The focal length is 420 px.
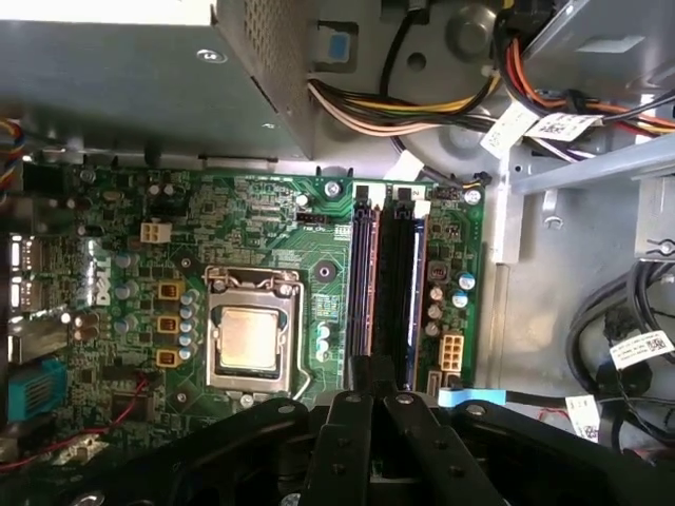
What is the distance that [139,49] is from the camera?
0.285ft

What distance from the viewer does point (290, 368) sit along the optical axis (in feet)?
0.72

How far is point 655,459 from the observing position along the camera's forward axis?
0.711 ft

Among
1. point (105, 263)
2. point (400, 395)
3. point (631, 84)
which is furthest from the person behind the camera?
point (105, 263)

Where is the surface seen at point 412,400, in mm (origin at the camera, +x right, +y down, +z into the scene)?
(22, 41, 121)

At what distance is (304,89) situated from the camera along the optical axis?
190 millimetres

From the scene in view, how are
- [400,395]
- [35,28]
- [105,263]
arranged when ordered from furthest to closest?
[105,263]
[400,395]
[35,28]

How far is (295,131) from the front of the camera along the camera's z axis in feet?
0.56

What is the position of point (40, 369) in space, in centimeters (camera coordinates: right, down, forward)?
(-15.7, 5.9, 21.8)

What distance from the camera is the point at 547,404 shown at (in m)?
0.21

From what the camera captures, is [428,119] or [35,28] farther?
[428,119]

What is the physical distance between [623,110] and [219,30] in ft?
0.70

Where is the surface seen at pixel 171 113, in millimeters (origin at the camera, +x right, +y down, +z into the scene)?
(-56, -49, 140)

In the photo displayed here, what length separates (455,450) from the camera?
0.09 metres

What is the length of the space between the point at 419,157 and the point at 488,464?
15.9 centimetres

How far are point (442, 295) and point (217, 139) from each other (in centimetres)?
13.0

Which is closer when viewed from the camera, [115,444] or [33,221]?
[33,221]

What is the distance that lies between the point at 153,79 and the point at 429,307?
0.507ft

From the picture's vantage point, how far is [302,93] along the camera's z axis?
184mm

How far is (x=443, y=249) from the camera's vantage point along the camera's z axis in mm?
216

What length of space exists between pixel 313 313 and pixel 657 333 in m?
0.16

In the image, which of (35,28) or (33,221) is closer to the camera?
(35,28)

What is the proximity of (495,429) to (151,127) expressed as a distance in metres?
0.16
